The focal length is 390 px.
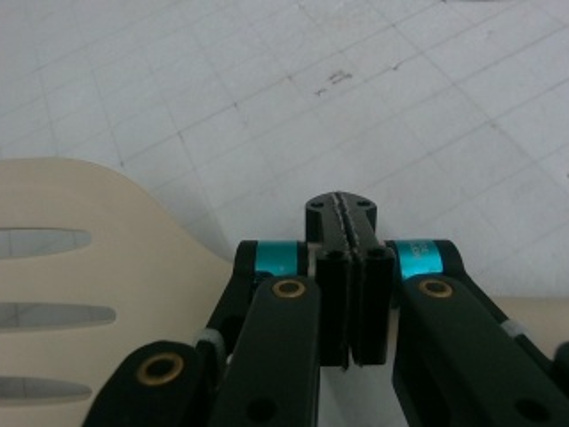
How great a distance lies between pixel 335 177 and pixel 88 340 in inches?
3.33

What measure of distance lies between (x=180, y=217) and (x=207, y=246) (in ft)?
0.050

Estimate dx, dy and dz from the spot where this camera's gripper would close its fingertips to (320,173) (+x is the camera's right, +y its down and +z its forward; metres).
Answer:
(0.000, -0.020, 0.017)

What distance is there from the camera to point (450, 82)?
135mm

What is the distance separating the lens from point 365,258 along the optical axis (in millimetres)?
71

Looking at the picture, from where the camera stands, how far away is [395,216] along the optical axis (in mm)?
117

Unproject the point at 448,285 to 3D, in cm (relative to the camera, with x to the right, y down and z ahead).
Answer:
(2.9, 1.3, 6.7)

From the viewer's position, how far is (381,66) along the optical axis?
14.4cm

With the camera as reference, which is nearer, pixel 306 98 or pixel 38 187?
pixel 38 187

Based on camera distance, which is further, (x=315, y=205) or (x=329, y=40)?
(x=329, y=40)

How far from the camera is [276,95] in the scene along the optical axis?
0.148 meters

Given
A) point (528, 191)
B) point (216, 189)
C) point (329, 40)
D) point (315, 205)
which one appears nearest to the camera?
point (315, 205)

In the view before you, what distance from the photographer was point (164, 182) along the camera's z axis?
0.460ft

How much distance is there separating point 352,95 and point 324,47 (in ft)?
0.095

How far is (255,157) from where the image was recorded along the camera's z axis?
0.137 meters

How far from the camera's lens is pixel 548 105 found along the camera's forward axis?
0.123 meters

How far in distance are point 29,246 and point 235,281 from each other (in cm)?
10.3

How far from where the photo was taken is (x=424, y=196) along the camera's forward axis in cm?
11.7

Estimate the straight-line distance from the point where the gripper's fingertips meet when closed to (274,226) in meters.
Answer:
0.019

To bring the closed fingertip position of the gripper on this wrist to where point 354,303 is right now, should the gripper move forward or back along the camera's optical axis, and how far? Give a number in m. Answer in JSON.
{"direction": "back", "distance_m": 0.037}

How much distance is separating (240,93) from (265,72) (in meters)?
0.014

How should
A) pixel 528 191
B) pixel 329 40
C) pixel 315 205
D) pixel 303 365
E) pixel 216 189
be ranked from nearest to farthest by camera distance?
pixel 303 365
pixel 315 205
pixel 528 191
pixel 216 189
pixel 329 40

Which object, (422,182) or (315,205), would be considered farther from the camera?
(422,182)

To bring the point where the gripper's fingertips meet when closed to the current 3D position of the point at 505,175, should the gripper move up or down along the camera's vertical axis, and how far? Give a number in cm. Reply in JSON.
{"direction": "up", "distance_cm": 1.8}

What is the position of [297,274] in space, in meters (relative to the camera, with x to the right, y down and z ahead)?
(0.003, 0.012, 0.076)

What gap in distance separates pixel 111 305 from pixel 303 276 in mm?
58

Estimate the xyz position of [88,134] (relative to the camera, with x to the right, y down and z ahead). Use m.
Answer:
(-0.080, -0.032, 0.159)
